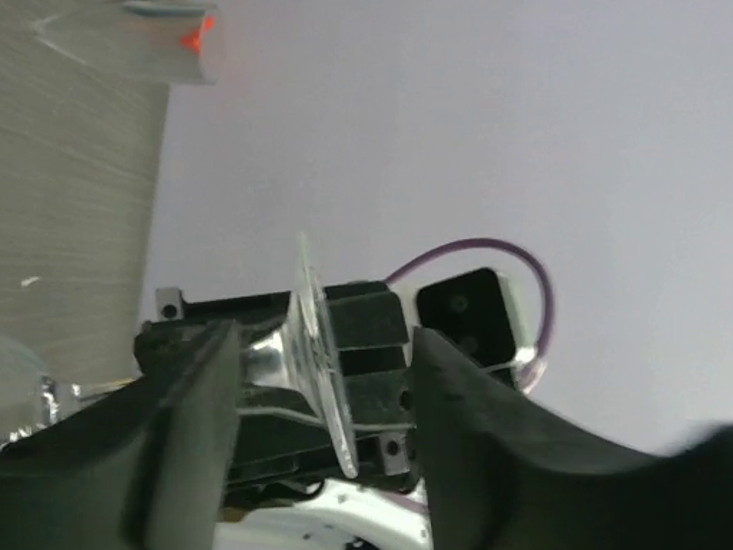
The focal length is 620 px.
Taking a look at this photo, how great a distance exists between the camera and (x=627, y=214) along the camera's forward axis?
2.917 feet

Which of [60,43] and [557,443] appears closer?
[557,443]

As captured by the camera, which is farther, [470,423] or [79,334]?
[79,334]

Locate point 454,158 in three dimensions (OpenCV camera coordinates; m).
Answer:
(0.125, -0.168, 0.893)

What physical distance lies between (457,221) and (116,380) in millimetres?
518

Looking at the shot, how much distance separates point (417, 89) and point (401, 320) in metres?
0.711

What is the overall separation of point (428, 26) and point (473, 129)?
0.165 metres

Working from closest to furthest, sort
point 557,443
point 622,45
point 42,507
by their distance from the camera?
point 42,507
point 557,443
point 622,45

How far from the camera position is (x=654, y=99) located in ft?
2.914

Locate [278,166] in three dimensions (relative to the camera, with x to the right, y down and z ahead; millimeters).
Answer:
(-130, -159, 896)

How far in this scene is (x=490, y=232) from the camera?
2.928 feet

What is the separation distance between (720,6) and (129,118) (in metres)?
0.831

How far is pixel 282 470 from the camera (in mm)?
231

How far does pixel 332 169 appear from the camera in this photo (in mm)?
896

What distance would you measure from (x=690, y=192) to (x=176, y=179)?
73.6 centimetres

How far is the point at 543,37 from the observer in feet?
2.923

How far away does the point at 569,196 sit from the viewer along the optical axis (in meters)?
0.891

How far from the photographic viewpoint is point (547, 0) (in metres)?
0.891

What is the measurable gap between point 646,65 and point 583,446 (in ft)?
3.116

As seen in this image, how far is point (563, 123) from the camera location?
89.1cm

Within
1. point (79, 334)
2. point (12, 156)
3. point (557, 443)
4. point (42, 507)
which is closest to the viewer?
point (42, 507)

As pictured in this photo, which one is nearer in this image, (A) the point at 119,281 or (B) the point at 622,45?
(A) the point at 119,281

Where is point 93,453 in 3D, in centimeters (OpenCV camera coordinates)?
(-3.0, 2.0, 6.8)
